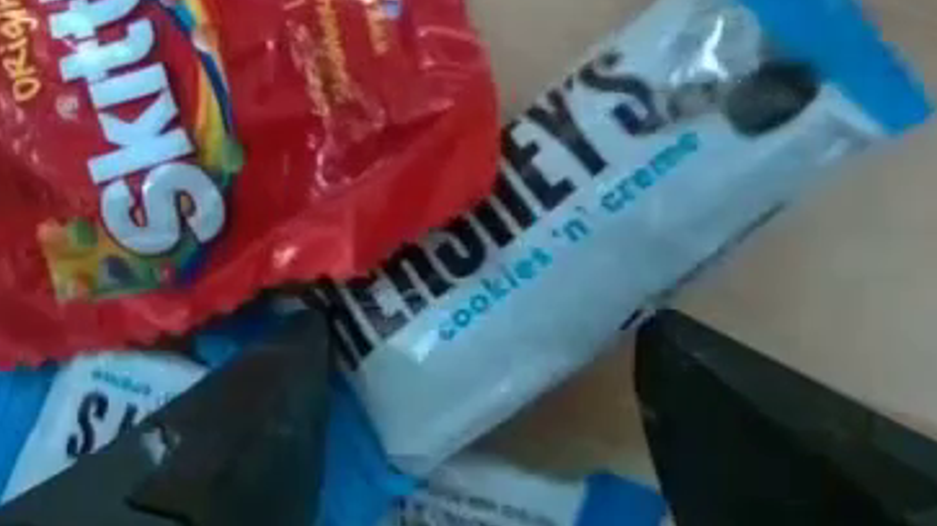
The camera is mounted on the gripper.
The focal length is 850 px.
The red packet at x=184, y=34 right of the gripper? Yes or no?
no
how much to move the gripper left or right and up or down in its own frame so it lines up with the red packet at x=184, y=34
It's 1.6 in to the left and 1.5 in up.
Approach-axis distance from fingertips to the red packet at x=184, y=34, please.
The red packet at x=184, y=34: 0.5 in.
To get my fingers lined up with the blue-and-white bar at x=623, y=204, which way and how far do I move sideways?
0.6 in to the right.
